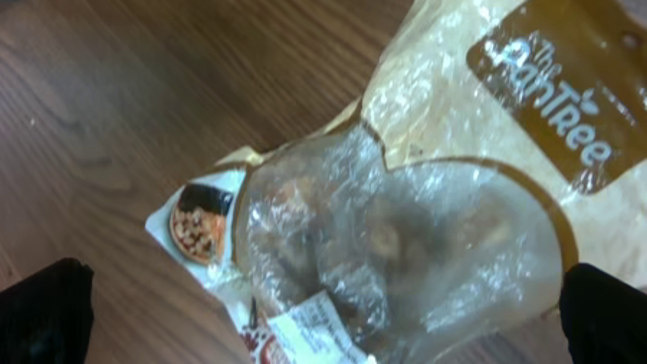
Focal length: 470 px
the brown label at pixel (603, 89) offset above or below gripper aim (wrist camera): up 1.1 centimetres
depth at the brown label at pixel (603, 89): 16.4 centimetres
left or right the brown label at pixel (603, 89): right
